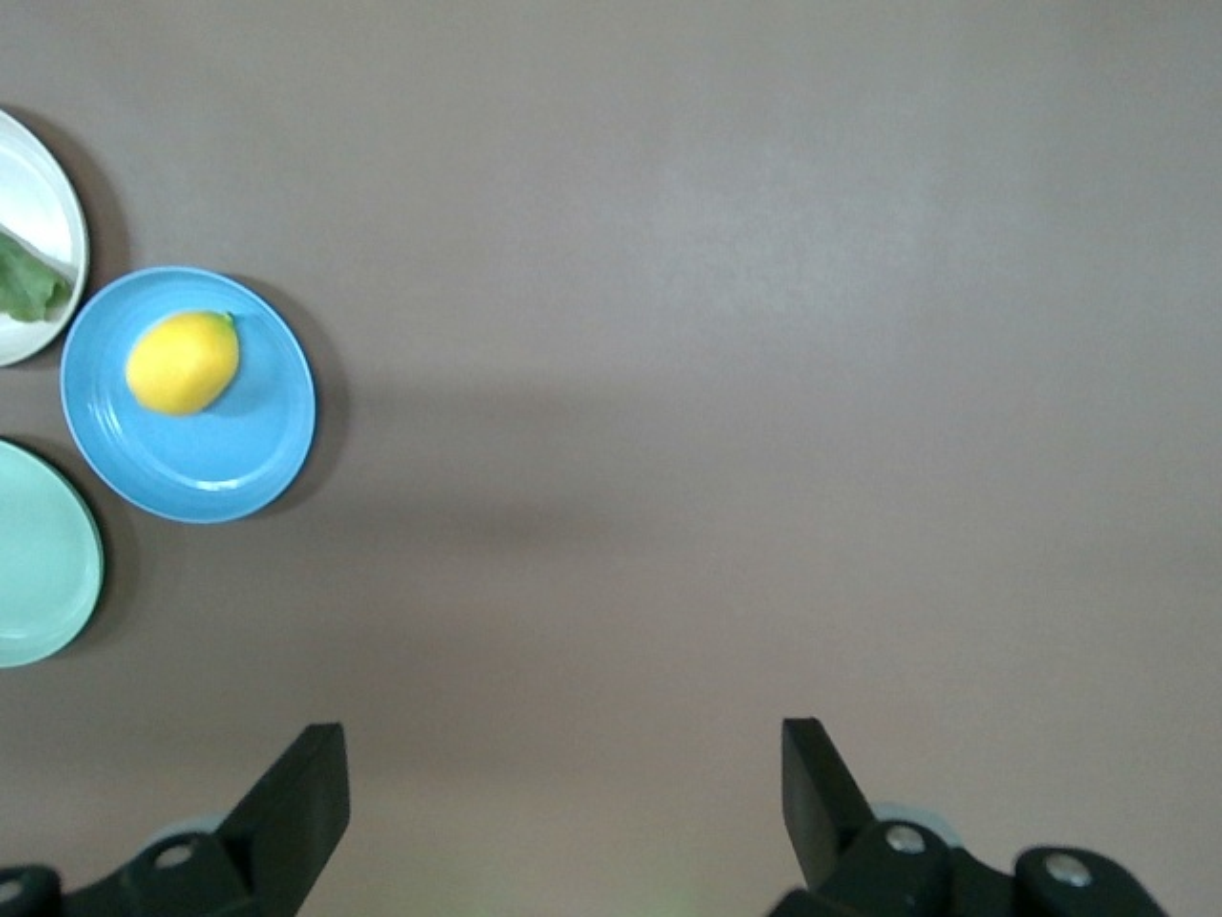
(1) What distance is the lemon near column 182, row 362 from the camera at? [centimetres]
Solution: 51.3 centimetres, roughly.
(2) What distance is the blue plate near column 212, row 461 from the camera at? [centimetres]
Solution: 59.2 centimetres, roughly.
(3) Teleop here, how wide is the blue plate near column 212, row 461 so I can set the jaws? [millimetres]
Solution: About 198 millimetres across.
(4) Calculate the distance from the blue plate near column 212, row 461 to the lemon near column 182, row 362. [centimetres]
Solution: ~10.8 centimetres
